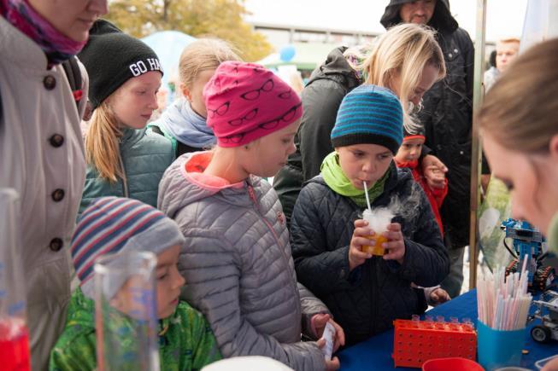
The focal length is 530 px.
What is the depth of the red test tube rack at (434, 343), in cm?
144.1
